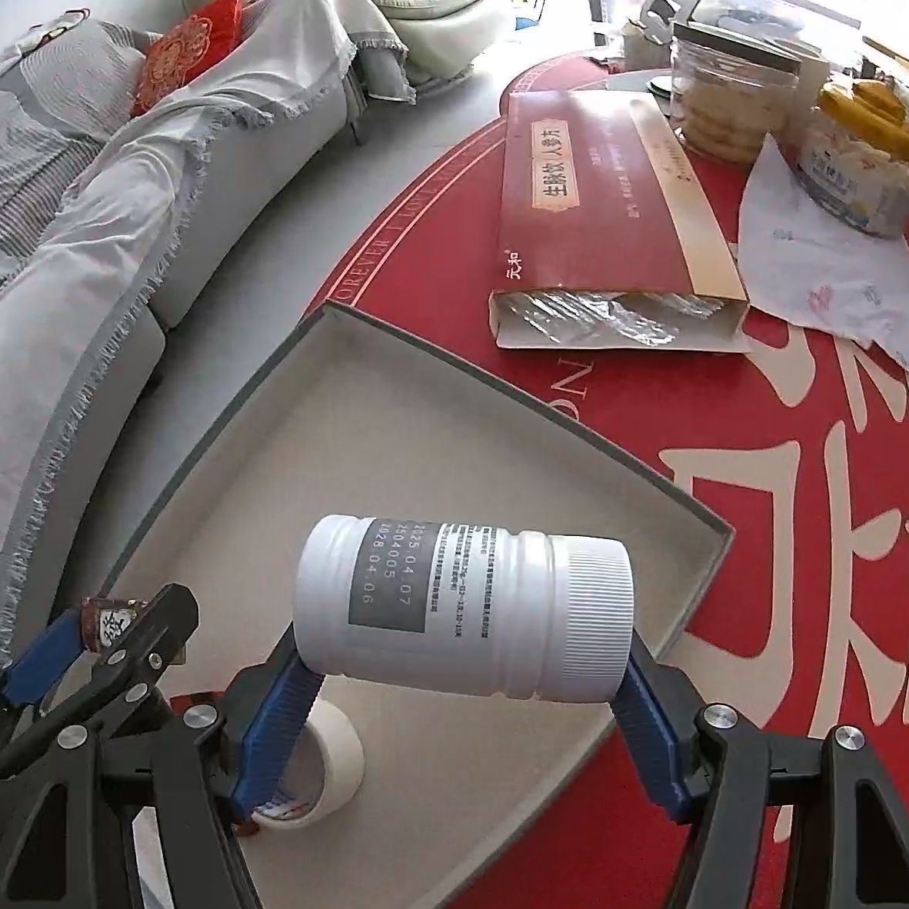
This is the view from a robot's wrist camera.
Were the two exactly the same model, which would appear tinier in this gripper's view, the tape roll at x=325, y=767 or the white bottle at x=457, y=608?
Answer:
The tape roll
Flicking between left and right images of a stereo camera here, which would appear to jump more: the tape roll or the white bottle at x=457, y=608?
Answer:
The white bottle
